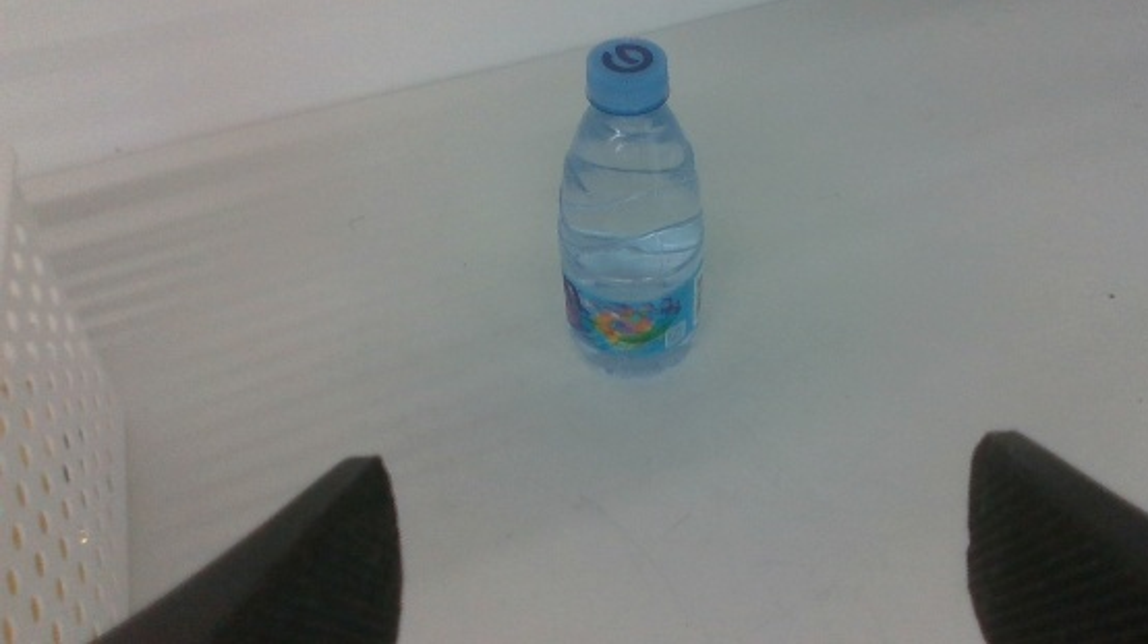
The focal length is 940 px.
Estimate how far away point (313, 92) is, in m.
0.618
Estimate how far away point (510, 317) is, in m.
0.492
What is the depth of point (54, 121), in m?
0.558
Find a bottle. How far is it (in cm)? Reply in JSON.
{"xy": [633, 220], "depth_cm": 39.9}
